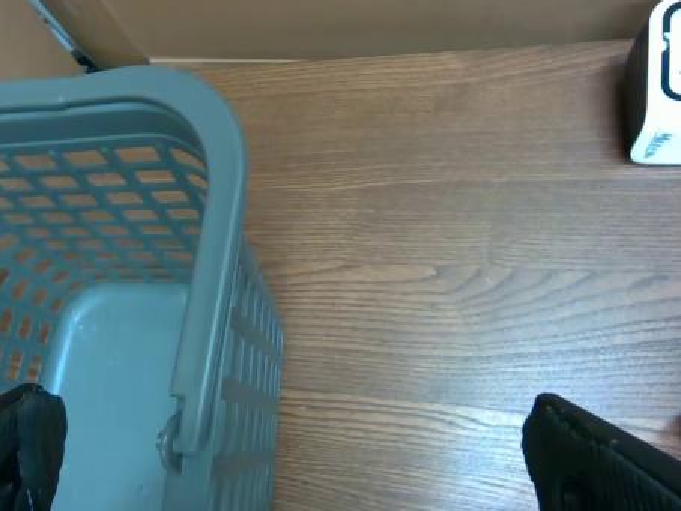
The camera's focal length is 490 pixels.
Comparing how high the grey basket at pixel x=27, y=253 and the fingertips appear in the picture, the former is higher.
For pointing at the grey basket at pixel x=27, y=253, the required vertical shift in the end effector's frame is down.
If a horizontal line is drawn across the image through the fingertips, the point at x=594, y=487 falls below it.
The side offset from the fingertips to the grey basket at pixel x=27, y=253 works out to 22.4 centimetres to the left.
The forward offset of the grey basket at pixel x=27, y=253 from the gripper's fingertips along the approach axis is 30.0 centimetres.
